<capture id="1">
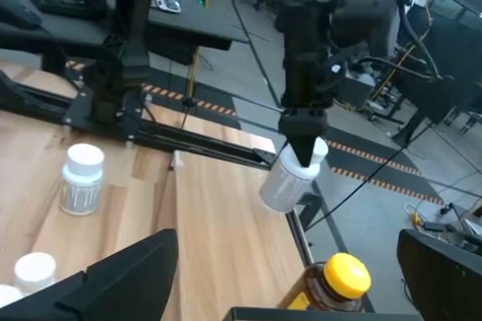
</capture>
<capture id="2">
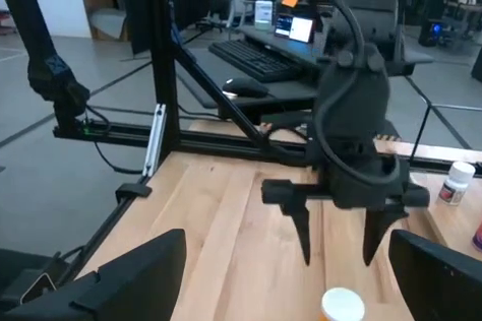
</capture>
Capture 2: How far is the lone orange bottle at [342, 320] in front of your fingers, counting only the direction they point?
Approximately 6.7 inches.
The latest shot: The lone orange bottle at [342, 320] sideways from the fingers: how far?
Right: 2.8 inches.
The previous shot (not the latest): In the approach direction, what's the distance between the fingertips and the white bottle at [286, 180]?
Approximately 15.1 inches.
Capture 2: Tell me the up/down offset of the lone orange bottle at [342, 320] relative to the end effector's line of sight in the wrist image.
Down: 7.6 inches.
